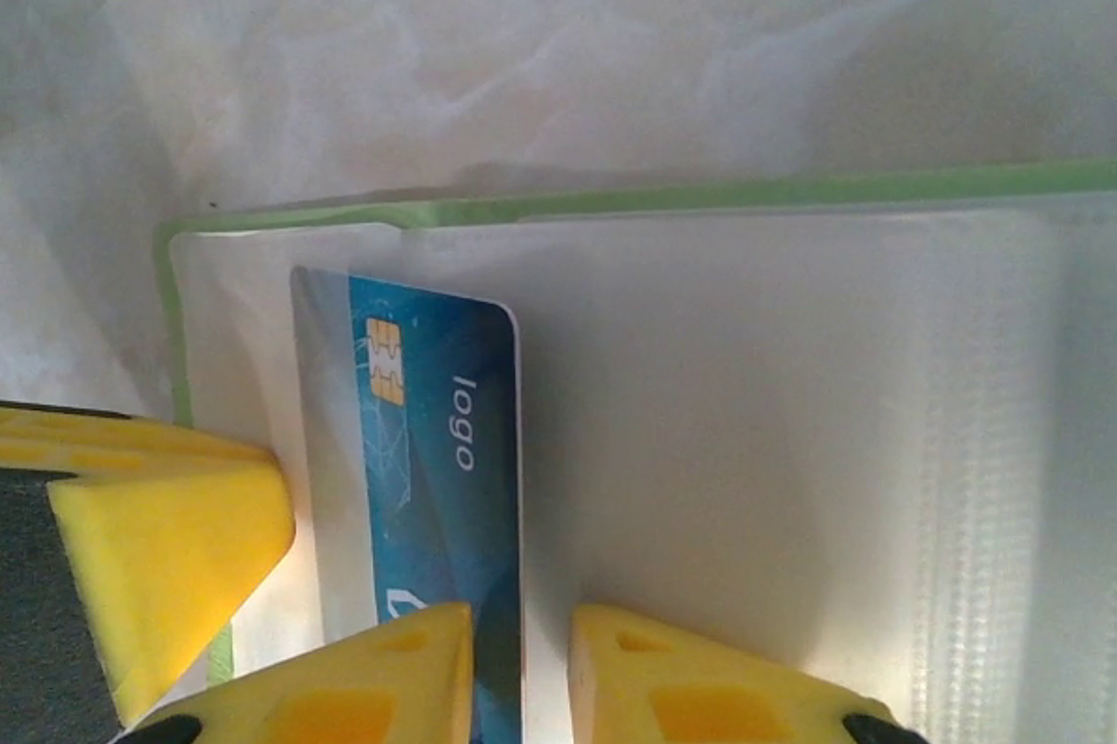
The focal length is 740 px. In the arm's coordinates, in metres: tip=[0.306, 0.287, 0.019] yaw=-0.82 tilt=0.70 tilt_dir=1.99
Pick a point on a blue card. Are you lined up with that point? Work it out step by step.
Blue card: pixel (458, 505)
Spot straight below the gripper: (558, 616)
Error right in the picture ≈ -0.015 m
Error up in the picture ≈ 0.013 m
Picture right, in the arm's axes = (cos(yaw), sin(yaw)) = (cos(-0.82), sin(-0.82)) = (0.682, -0.731)
Picture up, in the arm's axes = (-sin(yaw), cos(yaw)) = (0.731, 0.682)
Move = error right × picture right + error up × picture up = -0.015 × (0.682, -0.731) + 0.013 × (0.731, 0.682) = (-0.001, 0.020) m
New position = tip + move = (0.306, 0.287) + (-0.001, 0.020) = (0.305, 0.307) m
Distance to move = √((-0.001)² + 0.020²) = 0.02002 m
Lined up (within 0.02 m)? 0.02002 ≥ 0.02, so no
